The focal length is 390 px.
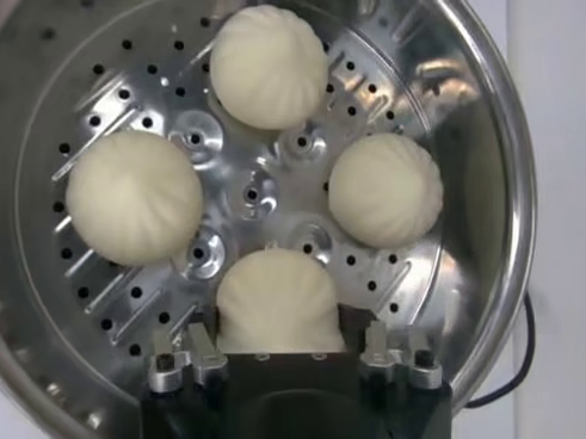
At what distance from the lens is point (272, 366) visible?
0.156 meters

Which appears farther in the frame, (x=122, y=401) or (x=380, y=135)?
(x=380, y=135)

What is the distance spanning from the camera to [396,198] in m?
0.232

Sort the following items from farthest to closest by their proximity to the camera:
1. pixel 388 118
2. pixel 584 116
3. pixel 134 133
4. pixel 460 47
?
pixel 584 116 > pixel 388 118 > pixel 460 47 > pixel 134 133

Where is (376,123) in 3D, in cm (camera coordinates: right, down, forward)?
(5.7, -6.6, 27.8)

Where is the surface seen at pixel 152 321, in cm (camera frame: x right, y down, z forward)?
(-8.4, 6.1, 22.8)

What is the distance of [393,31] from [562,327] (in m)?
0.416

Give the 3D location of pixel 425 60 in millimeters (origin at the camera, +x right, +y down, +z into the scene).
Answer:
(84, -102, 260)

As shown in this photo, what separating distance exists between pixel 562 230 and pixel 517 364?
0.547 ft

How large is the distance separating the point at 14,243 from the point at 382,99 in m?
0.249

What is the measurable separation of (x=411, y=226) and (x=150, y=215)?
148 millimetres

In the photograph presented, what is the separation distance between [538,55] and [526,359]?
13.98 inches

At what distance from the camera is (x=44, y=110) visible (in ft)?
0.741

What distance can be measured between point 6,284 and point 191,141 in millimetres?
130

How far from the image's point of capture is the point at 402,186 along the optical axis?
232mm

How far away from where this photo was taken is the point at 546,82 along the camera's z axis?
18.93 inches

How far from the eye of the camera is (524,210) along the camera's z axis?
22.3cm

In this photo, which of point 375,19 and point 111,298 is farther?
point 375,19

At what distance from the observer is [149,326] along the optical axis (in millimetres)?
227

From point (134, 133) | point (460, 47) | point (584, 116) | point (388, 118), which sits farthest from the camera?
point (584, 116)

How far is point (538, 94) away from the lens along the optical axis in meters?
0.487

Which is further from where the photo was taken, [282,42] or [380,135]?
[380,135]

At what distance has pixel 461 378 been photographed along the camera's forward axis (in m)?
0.211
